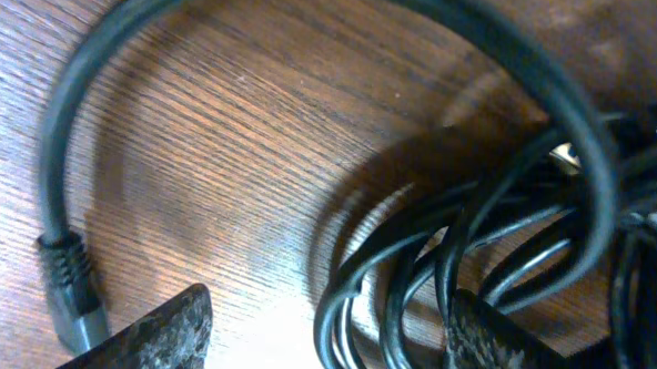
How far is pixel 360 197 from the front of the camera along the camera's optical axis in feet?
0.345

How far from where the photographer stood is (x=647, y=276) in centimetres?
10.6

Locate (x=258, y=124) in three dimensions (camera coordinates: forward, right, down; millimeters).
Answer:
(93, -18, -15)

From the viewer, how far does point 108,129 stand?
9.0cm

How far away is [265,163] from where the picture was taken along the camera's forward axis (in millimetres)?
98

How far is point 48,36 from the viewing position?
3.14 inches

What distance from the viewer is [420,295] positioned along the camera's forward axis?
0.402ft

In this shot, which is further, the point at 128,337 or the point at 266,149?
the point at 266,149

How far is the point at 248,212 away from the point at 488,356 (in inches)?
2.77

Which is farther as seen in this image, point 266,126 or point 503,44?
point 266,126

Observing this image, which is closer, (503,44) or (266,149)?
(503,44)

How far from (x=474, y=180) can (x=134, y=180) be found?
91 mm

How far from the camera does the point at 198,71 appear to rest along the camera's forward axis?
0.282 feet

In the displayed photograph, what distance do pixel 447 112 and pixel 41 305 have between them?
0.132 metres

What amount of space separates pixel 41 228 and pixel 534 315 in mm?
162

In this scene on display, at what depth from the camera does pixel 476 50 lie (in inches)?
3.56

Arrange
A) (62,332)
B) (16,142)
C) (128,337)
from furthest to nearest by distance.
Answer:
(62,332)
(16,142)
(128,337)

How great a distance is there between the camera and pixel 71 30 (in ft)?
0.262

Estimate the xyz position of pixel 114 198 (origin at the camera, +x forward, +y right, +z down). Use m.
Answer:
(0.098, -0.057, 0.004)

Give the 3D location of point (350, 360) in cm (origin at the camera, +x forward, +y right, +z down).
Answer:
(12.1, 0.7, 5.9)

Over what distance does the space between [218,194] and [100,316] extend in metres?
0.054

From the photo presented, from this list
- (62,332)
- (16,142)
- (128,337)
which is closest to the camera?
(128,337)
